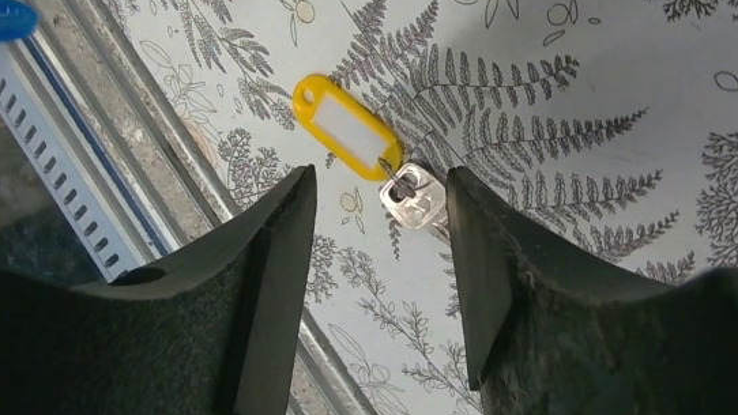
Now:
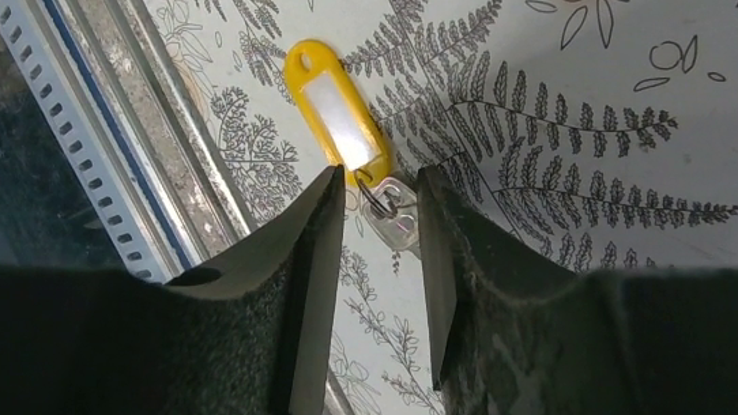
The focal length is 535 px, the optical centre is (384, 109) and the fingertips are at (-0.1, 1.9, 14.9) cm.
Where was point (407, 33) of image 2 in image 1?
[373, 45]
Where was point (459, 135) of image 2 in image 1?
[427, 117]
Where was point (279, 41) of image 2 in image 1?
[272, 78]
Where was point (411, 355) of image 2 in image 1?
[424, 338]
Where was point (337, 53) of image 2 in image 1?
[327, 78]
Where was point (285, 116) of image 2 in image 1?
[284, 142]
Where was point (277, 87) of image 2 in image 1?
[274, 118]
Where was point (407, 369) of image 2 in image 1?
[423, 353]
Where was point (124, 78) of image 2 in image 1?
[136, 148]
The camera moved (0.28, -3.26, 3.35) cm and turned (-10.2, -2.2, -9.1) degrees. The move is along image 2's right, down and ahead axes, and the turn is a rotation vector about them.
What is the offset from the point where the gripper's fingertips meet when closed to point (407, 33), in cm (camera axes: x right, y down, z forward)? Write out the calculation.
In image 1: (373, 45)
Lens distortion: small
Without the rotation = (373, 45) rotated by (10.2, 2.2, 9.1) degrees = (412, -54)
Shift in y = -54 - 33 = -87 px
Pixels from centre = -54 - 109 = -163 px
Depth = (focal length * move down - pixels from centre * move ahead) / shift = (535 * (-3.26) - (-163) * 3.35) / (-87) = (-1744.1 - (-546.05)) / (-87) = -1198.05 / (-87) = 13.8 cm
Right of the camera = (x - centre x) * depth / focal length = (407 - 384) * 13.8 / 535 = 0.6 cm
Down from the camera = (y - centre y) * depth / focal length = (33 - 109) * 13.8 / 535 = -2.0 cm
Offset = (right, down, depth) - fingertips = (0.6, -2.0, 13.8) - (-0.1, 1.9, 14.9) = (0.7, -3.9, -1.1) cm
Would the fingertips close on that exact spot? no
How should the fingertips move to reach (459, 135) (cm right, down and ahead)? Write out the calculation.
In image 1: (427, 117)
Lens distortion: small
Without the rotation = (427, 117) rotated by (10.2, 2.2, 9.1) degrees = (454, 30)
Shift in y = 30 - 135 = -105 px
Pixels from centre = 30 - 109 = -79 px
Depth = (focal length * move down - pixels from centre * move ahead) / shift = (535 * (-3.26) - (-79) * 3.35) / (-105) = (-1744.1 - (-264.65)) / (-105) = -1479.45 / (-105) = 14.1 cm
Right of the camera = (x - centre x) * depth / focal length = (459 - 384) * 14.1 / 535 = 2.0 cm
Down from the camera = (y - centre y) * depth / focal length = (135 - 109) * 14.1 / 535 = 0.7 cm
Offset = (right, down, depth) - fingertips = (2.0, 0.7, 14.1) - (-0.1, 1.9, 14.9) = (2.1, -1.2, -0.8) cm
Would the fingertips close on that exact spot? maybe
